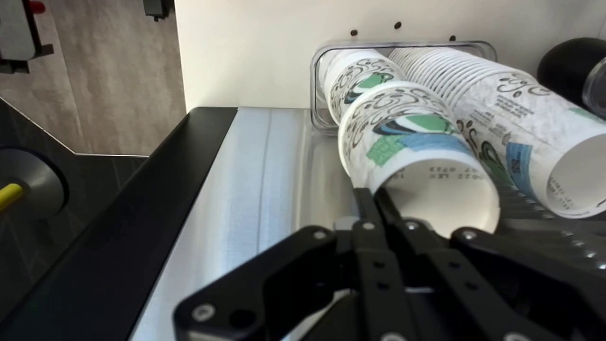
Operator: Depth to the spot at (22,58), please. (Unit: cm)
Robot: about 49.8 cm
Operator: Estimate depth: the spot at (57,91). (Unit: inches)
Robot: about 56.1 in
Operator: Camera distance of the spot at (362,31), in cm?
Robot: about 48.9 cm
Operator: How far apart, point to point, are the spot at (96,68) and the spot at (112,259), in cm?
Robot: about 143.4 cm
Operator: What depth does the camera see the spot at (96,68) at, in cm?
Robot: about 138.4 cm
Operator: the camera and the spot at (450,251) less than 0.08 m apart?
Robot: no
